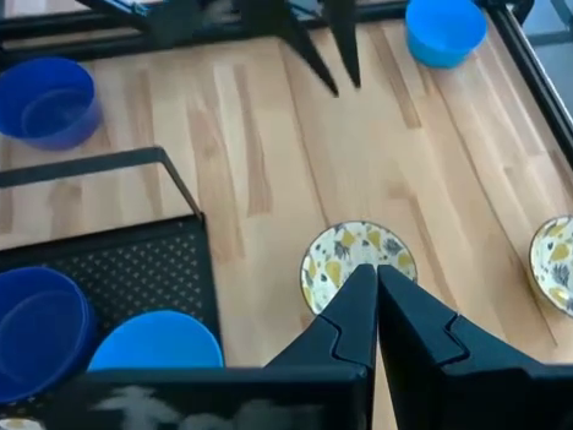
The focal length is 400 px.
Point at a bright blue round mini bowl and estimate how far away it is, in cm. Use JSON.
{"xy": [445, 23], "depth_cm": 61.4}
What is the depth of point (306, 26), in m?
0.601
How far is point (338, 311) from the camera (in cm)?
7.6
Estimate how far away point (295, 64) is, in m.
0.580
